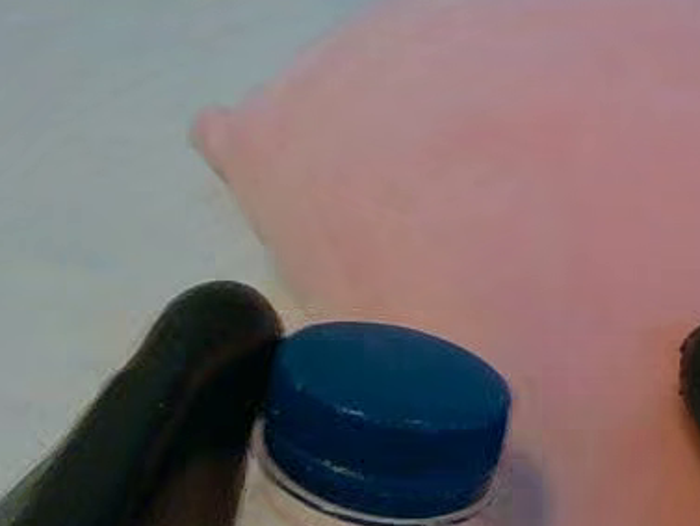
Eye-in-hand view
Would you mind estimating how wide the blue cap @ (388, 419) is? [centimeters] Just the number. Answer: 2.9
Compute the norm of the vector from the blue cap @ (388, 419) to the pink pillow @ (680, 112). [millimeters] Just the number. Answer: 92
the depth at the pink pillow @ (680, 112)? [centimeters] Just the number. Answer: 14.3
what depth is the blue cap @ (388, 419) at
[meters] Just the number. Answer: 0.084
